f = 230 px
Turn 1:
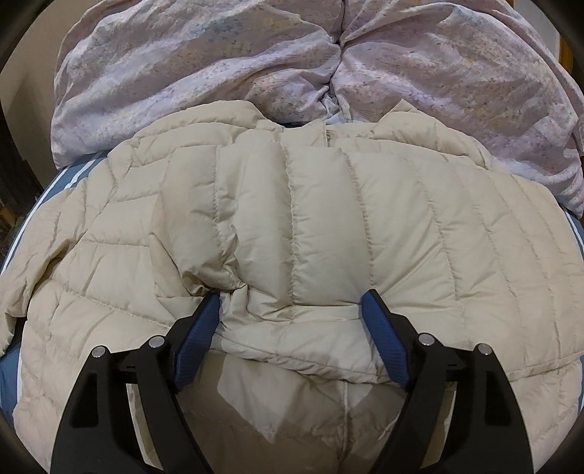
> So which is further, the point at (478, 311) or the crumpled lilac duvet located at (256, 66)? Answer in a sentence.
My answer is the crumpled lilac duvet located at (256, 66).
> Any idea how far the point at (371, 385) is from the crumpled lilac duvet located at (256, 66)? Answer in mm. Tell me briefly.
Straight line: 295 millimeters.
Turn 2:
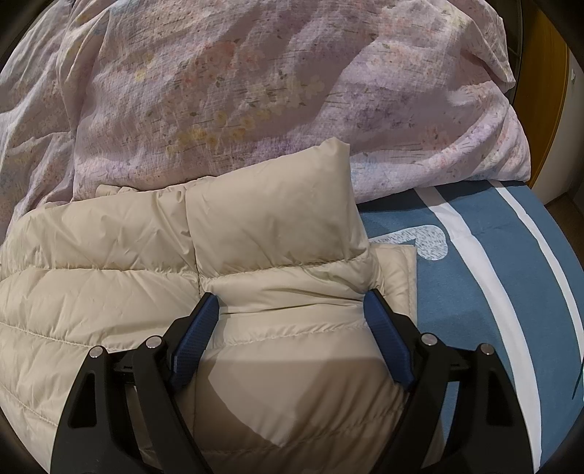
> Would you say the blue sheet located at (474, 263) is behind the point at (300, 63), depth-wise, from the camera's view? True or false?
true
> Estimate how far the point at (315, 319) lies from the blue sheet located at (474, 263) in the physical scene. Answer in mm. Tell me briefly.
approx 133 millimeters
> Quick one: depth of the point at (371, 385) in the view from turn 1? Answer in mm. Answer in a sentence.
It's roughly 77 millimeters from the lens.
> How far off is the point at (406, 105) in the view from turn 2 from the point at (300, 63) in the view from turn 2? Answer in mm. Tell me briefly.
Close to 71 millimeters.
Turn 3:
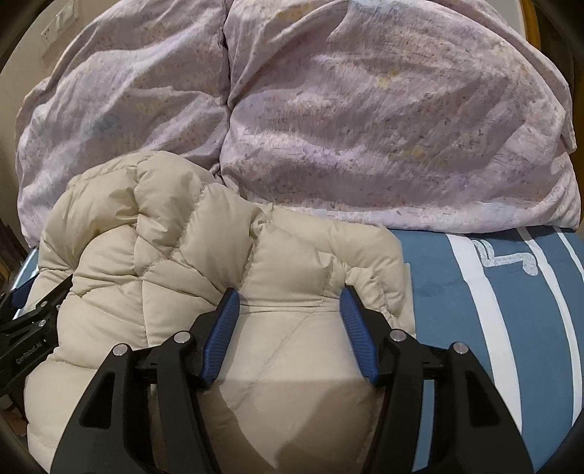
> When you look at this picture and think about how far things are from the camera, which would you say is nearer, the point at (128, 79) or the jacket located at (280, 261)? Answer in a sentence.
It looks like the jacket located at (280, 261) is nearer.
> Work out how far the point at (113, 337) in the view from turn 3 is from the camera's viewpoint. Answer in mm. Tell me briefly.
Looks like 73 millimeters.
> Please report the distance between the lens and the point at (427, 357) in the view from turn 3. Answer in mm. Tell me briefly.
About 63 millimeters.
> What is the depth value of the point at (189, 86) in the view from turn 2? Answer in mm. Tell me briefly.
Around 106 millimeters.
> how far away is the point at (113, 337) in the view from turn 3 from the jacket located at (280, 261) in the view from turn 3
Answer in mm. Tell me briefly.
Around 95 millimeters.
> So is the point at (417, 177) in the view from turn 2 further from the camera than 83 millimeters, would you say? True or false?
true
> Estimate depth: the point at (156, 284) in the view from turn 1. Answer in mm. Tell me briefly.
97 millimeters.
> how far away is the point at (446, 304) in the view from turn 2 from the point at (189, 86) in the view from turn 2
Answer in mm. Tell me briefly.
About 213 millimeters, straight-line.
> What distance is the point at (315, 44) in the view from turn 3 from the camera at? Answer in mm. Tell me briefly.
Maybe 129 millimeters.
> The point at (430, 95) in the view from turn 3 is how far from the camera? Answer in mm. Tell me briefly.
122 millimeters or so.
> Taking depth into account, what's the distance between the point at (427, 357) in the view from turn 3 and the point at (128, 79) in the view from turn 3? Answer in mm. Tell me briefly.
Around 318 millimeters.
